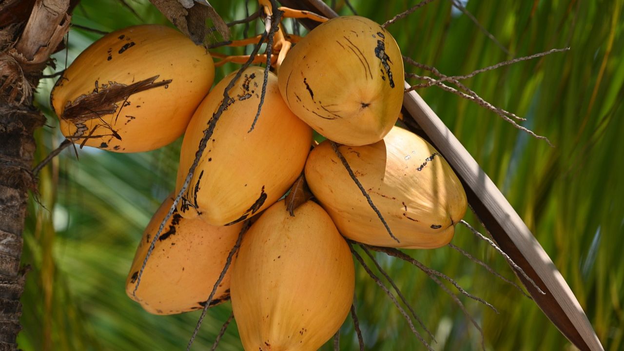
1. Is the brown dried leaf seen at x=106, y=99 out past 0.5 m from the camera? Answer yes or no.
yes
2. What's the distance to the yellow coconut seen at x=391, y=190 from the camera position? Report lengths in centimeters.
approx. 113.8 cm
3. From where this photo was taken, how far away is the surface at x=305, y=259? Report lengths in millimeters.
approx. 1133 mm
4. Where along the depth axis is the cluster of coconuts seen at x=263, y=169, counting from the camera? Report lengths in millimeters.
approx. 1128 mm
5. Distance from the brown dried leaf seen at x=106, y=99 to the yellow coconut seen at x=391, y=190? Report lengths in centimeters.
approx. 38.3 cm
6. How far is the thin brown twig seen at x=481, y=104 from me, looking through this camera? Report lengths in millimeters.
approx. 1171 mm
